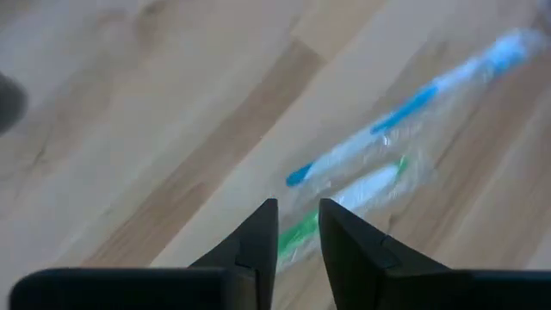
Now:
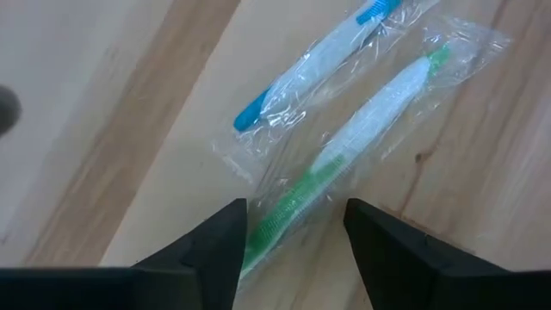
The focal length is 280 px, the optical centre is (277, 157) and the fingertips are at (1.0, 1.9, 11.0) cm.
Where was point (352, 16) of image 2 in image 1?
[369, 128]
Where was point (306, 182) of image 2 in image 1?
[307, 224]
